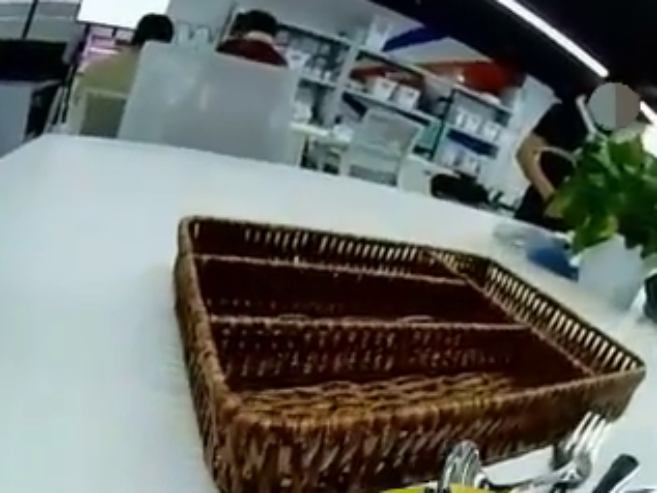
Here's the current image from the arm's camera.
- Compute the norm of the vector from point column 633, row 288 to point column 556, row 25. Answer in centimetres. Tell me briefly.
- Point column 633, row 288 and point column 556, row 25 sit about 429.0 centimeters from each other.
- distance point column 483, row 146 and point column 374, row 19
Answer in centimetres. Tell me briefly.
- Point column 483, row 146 and point column 374, row 19 sit about 220.1 centimeters from each other.
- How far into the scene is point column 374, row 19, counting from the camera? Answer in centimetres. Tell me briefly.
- Point column 374, row 19 lies at roughly 495.8 centimeters from the camera.
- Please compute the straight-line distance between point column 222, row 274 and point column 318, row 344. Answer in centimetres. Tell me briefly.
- The estimated distance from point column 318, row 344 to point column 222, row 274 is 9.2 centimeters.
